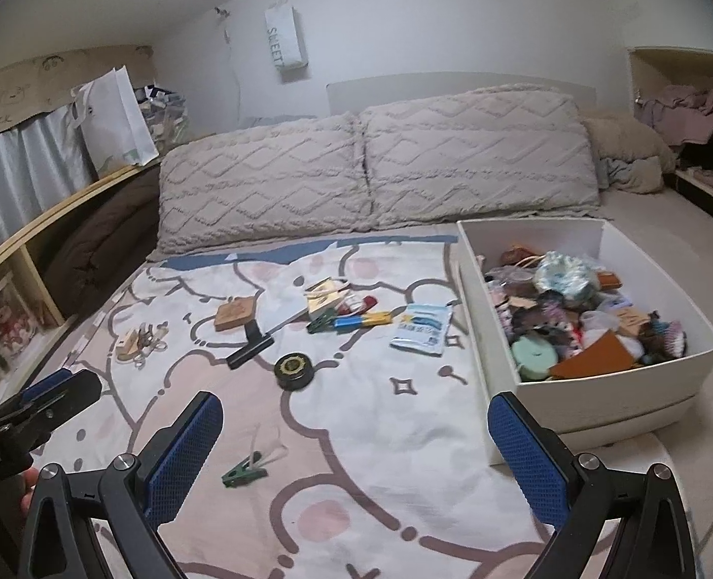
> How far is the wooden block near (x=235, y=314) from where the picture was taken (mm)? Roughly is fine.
approx. 511mm
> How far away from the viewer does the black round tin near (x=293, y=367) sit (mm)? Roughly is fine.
approx. 370mm
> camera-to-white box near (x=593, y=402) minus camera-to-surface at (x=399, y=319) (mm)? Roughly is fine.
approx. -260mm
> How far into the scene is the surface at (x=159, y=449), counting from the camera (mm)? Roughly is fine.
approx. 67mm
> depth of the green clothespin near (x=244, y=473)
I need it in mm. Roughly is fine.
approx. 257mm
